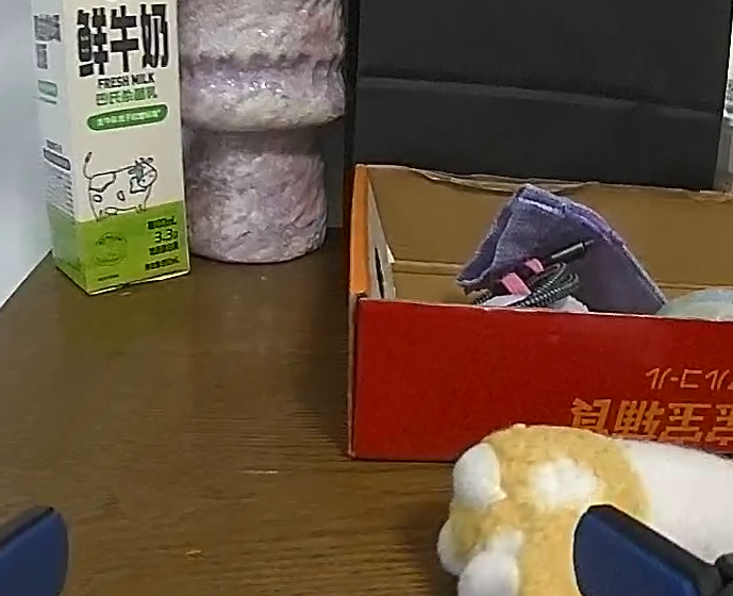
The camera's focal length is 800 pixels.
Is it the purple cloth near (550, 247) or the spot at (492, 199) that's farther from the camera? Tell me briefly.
The spot at (492, 199) is further.
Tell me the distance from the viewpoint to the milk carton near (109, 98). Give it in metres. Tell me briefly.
0.431 m, roughly.
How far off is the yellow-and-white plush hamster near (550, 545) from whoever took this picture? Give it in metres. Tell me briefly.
About 0.196 m.
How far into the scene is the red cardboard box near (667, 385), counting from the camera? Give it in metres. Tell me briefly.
0.301 m, roughly.
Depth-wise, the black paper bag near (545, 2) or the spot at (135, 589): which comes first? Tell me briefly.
That would be the spot at (135, 589).
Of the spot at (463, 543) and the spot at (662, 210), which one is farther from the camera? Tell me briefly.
It's the spot at (662, 210).
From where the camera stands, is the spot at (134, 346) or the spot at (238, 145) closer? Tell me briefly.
That would be the spot at (134, 346).
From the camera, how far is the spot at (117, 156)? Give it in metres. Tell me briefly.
The spot at (117, 156) sits about 0.446 m away.
